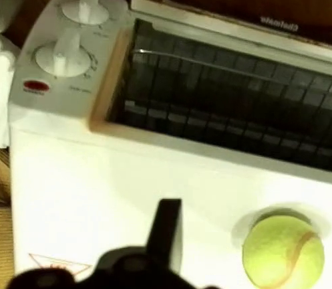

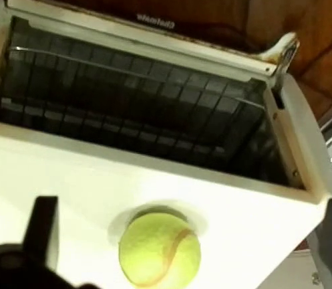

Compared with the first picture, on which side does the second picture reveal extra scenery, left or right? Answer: Right
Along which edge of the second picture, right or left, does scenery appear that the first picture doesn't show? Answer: Right
